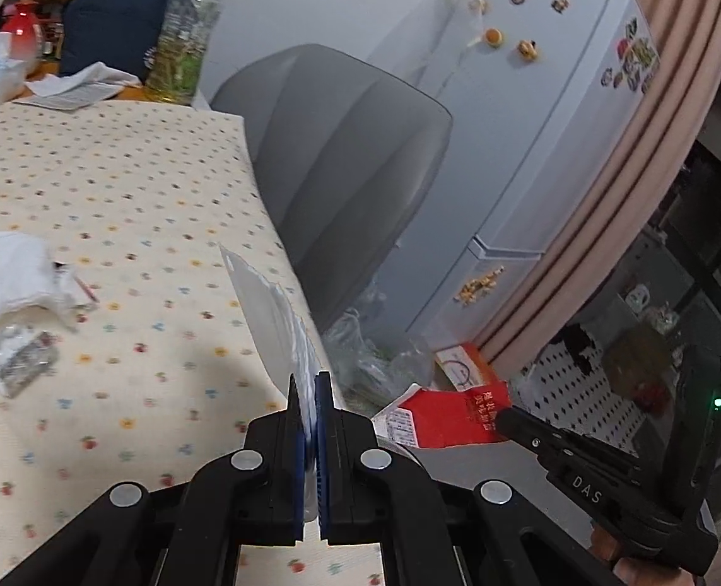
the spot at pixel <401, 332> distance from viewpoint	130.4cm
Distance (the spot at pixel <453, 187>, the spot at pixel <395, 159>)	55.9cm
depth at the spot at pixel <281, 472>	7.8cm
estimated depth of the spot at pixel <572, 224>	123.7cm
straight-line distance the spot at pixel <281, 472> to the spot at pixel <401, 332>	124.0cm
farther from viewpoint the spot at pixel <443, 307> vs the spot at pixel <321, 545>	The spot at pixel <443, 307>
